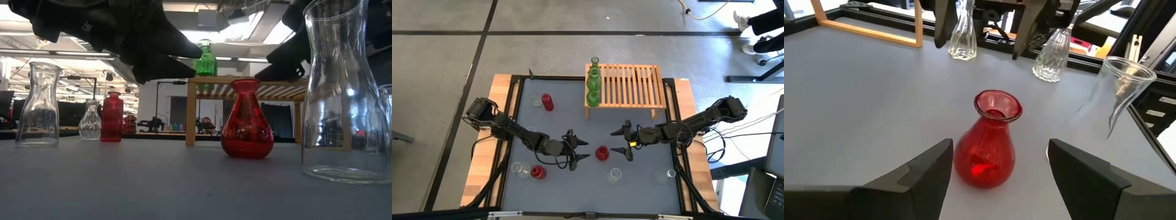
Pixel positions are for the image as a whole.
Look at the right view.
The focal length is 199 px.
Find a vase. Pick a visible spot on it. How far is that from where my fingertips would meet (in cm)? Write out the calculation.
Where the fingertips would meet: at (1000, 146), depth ≈ 11.0 cm
Vase: at (986, 147), depth ≈ 17.6 cm
Ahead = object depth − fingertip depth = 17.6 − 11.0 = 6.6 cm
Right of the fingertips ≈ -0.6 cm
Down from the fingertips ≈ 1.2 cm
Straight-line distance = √(ahead² + right² + down²) = √(6.6² + (-0.6)² + 1.2²) = 6.7 cm
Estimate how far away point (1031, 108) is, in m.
0.351
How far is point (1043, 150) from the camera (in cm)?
27.9
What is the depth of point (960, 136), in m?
0.273
